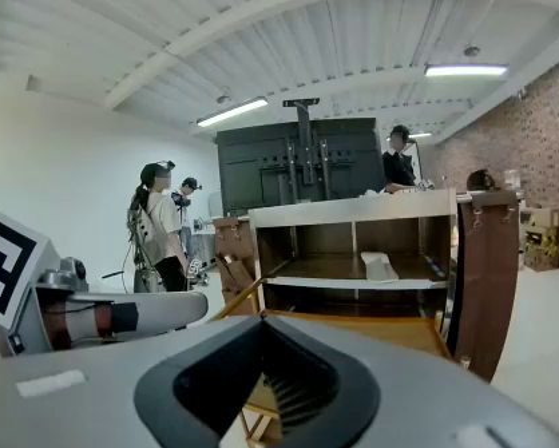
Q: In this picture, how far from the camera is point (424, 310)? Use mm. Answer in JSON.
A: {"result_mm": 888}
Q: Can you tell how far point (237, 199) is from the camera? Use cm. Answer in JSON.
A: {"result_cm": 140.3}
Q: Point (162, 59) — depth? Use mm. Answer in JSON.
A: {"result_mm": 1573}
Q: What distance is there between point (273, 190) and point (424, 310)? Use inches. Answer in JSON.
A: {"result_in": 45.3}
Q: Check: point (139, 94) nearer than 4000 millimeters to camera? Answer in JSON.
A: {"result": true}
